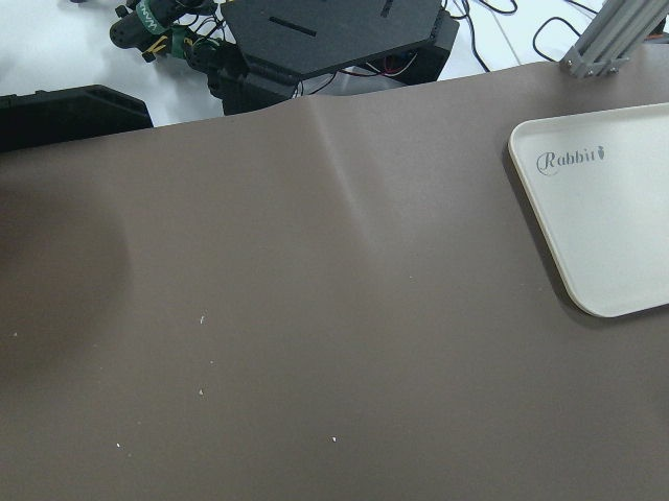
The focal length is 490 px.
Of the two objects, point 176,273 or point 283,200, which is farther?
point 283,200

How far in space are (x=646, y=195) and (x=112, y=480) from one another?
57.2 cm

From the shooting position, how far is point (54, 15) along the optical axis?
64.0 cm

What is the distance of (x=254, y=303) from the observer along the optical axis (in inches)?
16.68

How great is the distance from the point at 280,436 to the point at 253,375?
0.175ft

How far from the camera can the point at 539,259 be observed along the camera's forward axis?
1.559 feet

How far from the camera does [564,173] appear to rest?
1.688ft

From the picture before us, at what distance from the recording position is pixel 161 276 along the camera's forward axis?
1.387 ft

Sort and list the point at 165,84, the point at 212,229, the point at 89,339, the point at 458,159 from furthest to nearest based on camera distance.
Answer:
the point at 165,84 → the point at 458,159 → the point at 212,229 → the point at 89,339

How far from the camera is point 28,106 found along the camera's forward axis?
0.421 m

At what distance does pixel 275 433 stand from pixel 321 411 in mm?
40

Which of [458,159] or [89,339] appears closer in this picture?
[89,339]

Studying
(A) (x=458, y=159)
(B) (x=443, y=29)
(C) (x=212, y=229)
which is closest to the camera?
(C) (x=212, y=229)

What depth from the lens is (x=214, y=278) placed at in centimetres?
42.8

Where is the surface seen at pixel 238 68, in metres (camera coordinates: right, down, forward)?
(-0.102, -0.197, 0.517)

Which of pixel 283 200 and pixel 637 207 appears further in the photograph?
pixel 637 207

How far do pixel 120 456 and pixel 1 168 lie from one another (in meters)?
0.282

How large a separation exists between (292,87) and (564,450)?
16.79 inches

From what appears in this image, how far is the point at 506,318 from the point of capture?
0.448m

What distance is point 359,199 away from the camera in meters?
0.474

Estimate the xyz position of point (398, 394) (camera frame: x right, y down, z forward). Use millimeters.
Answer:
(54, 119, 411)

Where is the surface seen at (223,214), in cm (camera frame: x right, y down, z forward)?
(-10.4, -3.6, 45.1)

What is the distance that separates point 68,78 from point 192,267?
1.179 ft
